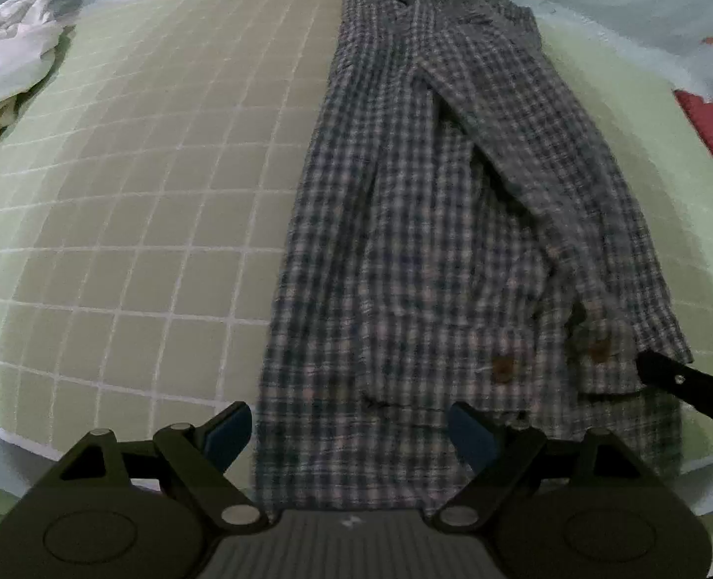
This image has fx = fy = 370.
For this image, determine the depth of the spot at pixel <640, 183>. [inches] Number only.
10.3
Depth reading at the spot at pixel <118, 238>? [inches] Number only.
7.8
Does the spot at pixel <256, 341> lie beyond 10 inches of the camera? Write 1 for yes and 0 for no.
0
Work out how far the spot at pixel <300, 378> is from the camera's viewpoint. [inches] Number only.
6.6
